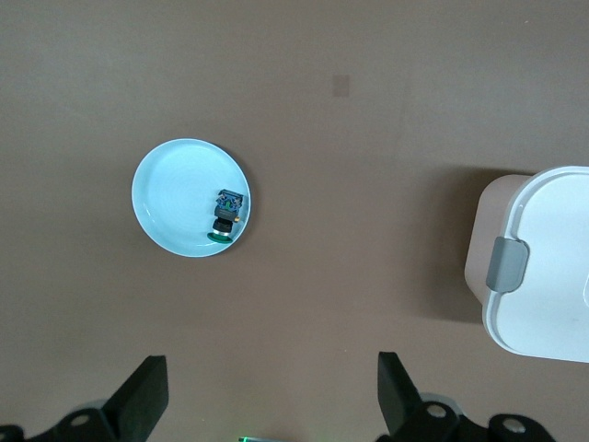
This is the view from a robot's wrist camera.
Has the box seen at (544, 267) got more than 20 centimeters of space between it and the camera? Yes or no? yes
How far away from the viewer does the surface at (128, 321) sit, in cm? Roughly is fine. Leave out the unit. 62
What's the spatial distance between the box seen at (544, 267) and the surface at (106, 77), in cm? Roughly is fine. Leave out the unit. 63
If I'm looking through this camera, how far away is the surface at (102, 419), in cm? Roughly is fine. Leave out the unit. 10
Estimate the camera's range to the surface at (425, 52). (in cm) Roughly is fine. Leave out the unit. 50
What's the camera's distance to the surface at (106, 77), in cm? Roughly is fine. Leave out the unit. 52
